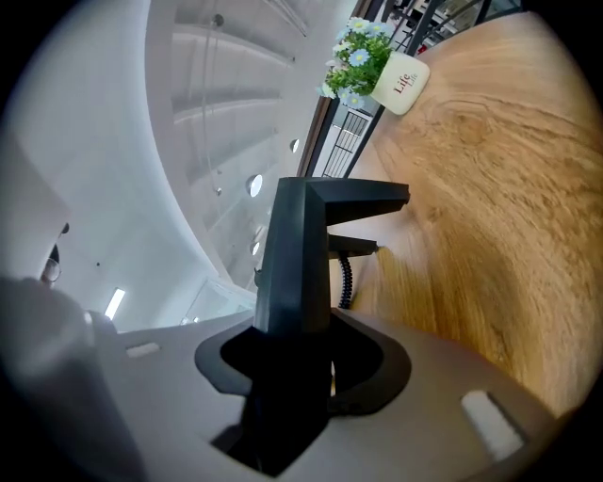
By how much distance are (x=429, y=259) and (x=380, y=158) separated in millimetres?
288

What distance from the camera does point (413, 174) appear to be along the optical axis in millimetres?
151

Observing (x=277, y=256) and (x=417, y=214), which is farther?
(x=417, y=214)

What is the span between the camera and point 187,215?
1.364 metres

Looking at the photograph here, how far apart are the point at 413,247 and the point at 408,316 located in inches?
2.67

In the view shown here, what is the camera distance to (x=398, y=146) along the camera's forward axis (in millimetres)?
209

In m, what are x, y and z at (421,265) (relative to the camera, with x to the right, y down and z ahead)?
(0.107, 0.022, 0.104)

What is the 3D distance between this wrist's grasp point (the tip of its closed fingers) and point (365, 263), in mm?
140

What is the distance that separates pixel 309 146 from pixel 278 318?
26.43 inches

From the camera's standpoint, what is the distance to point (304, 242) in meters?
0.097

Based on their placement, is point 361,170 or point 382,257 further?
point 361,170

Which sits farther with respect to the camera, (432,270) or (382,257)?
(382,257)

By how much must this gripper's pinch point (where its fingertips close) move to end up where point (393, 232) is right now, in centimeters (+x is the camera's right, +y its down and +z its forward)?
(12.4, -6.5, 5.6)

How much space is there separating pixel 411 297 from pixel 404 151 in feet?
0.753

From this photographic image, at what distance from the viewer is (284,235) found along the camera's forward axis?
0.321 feet

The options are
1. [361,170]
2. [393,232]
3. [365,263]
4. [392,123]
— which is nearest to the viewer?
[393,232]

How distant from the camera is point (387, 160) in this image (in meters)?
0.239

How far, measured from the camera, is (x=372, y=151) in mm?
353

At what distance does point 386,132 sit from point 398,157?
165 mm

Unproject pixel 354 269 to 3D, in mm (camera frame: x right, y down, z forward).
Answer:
(87, 47, 224)

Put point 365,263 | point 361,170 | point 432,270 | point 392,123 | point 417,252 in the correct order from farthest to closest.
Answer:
1. point 361,170
2. point 392,123
3. point 365,263
4. point 417,252
5. point 432,270

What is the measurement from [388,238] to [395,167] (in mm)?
139

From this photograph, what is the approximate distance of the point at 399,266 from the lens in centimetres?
13.1

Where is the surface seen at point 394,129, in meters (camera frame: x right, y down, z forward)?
(0.211, -0.258, 0.240)

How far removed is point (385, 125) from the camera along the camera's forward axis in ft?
0.977
